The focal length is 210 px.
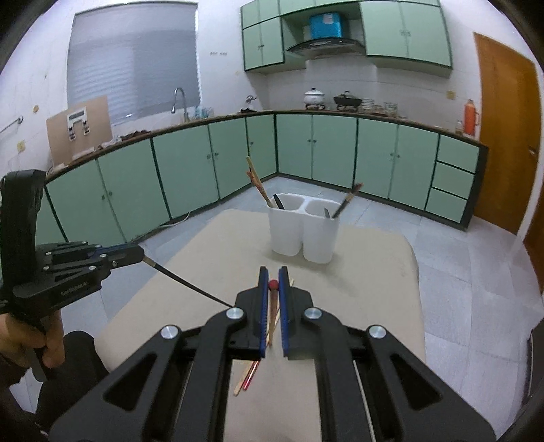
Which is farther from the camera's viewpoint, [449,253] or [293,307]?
[449,253]

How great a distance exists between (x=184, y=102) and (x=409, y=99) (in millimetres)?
2265

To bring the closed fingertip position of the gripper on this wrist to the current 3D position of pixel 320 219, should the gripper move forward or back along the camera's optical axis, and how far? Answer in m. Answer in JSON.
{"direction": "forward", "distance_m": 0.254}

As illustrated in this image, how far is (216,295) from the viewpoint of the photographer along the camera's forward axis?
1.255 feet

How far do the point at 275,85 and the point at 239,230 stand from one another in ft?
8.80

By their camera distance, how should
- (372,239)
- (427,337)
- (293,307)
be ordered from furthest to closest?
1. (427,337)
2. (372,239)
3. (293,307)

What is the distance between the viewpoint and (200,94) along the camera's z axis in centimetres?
186.9

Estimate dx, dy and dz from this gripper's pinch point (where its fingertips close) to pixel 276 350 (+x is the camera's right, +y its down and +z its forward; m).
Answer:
(0.004, 0.163, 0.154)

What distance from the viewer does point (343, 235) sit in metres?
0.53

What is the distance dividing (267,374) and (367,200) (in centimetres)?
184.4

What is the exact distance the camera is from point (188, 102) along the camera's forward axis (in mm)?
1814

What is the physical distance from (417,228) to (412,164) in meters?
0.53

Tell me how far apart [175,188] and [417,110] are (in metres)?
2.40

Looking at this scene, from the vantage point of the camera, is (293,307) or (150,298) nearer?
(293,307)

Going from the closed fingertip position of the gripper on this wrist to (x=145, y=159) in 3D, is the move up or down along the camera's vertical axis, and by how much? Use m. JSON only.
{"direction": "up", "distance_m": 0.489}

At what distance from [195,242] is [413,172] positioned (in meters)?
1.71

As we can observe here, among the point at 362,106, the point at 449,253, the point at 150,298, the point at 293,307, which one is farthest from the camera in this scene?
the point at 362,106

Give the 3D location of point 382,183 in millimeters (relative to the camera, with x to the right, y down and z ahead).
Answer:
(980, -353, 1669)

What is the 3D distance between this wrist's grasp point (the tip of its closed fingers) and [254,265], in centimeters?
33.5

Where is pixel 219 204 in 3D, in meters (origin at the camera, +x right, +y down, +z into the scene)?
(-0.501, -0.170, 1.897)

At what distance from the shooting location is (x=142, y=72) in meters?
1.30

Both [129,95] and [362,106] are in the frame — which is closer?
[129,95]

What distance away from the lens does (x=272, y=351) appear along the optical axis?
0.925 ft

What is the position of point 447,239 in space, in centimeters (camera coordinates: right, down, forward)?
(136.4, 13.4, 121.1)

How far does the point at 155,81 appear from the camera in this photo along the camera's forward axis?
1446 millimetres

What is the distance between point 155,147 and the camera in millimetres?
1277

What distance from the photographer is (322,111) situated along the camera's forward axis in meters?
1.73
